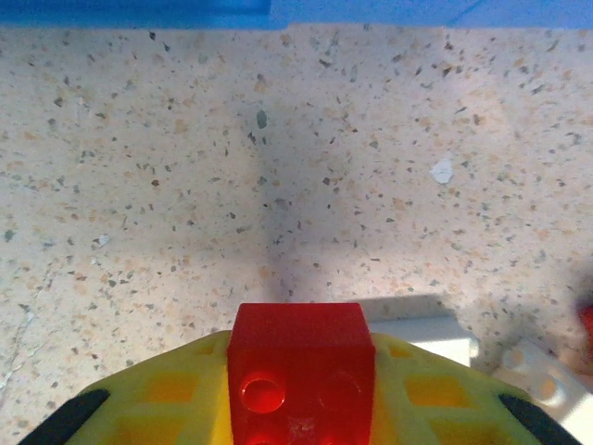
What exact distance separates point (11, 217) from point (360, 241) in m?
0.12

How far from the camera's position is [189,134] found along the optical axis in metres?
0.12

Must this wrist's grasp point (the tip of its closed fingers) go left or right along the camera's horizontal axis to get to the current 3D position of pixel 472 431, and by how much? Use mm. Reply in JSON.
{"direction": "right", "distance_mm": 25}

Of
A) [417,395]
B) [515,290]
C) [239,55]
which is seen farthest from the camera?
[515,290]

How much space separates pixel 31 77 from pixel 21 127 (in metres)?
0.02

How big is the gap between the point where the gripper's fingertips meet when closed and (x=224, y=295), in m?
0.05

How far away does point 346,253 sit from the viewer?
0.13 meters

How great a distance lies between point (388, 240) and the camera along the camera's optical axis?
128 millimetres

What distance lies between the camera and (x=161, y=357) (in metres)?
0.07

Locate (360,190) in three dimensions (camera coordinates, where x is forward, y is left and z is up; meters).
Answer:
(0.123, -0.022, 0.011)

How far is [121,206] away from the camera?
0.398 feet

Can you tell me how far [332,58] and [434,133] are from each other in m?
0.04

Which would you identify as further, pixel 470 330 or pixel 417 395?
pixel 470 330

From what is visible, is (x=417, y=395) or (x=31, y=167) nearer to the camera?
(x=417, y=395)

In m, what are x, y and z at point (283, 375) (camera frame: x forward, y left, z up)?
(0.073, 0.003, -0.031)

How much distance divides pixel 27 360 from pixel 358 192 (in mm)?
136

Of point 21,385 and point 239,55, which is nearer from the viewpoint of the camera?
point 239,55

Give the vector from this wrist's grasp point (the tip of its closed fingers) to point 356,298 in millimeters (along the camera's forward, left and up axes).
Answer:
(39, -21, 6)

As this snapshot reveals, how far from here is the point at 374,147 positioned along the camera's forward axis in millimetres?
120

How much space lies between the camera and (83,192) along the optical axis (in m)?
0.12

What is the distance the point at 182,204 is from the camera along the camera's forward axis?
0.12 meters

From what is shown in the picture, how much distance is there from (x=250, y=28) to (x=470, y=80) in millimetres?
73

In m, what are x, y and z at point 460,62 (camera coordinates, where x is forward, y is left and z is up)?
(0.115, -0.053, 0.051)

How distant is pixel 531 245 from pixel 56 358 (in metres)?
0.18

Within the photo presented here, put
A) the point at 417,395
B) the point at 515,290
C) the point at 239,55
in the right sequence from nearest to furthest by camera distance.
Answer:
the point at 417,395, the point at 239,55, the point at 515,290

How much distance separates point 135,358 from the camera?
0.441ft

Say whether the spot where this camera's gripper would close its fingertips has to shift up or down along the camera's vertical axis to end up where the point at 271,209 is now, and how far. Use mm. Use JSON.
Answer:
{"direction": "up", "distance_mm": 39}
